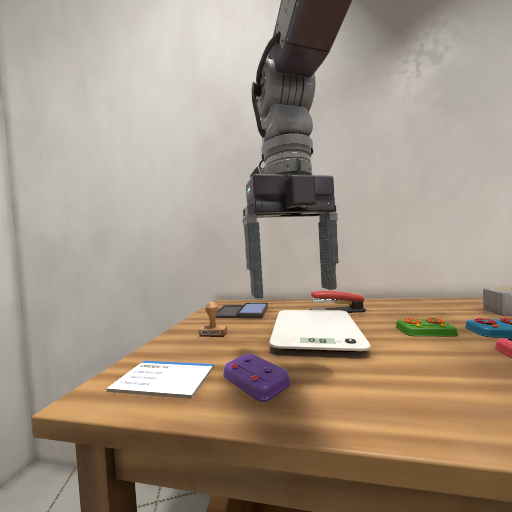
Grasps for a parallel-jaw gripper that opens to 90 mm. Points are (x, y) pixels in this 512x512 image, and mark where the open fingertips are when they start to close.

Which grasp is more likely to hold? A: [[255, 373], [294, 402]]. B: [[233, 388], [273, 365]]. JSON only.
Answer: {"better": "B", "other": "finger_hits_object"}

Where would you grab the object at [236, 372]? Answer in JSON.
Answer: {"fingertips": [[250, 402], [291, 373]]}

